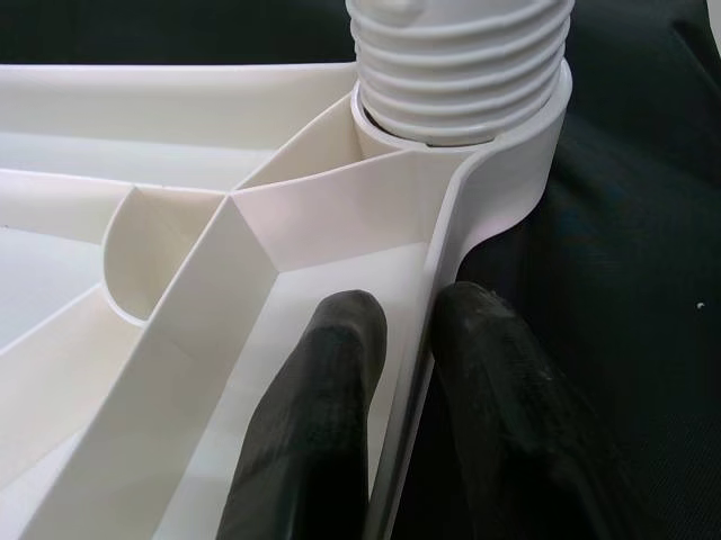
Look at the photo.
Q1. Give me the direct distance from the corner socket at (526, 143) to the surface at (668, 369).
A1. roughly 7.0 cm

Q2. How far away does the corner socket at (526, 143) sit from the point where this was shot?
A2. roughly 12.6 cm

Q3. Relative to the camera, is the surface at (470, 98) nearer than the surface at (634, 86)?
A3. yep

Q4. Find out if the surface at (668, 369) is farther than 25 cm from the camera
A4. nope

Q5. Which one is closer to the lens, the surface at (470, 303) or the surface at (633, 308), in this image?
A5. the surface at (470, 303)

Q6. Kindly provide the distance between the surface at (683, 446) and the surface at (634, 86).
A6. roughly 14.7 cm

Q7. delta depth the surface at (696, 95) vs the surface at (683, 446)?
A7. roughly 7.4 cm

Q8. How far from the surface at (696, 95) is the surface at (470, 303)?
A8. roughly 16.6 cm

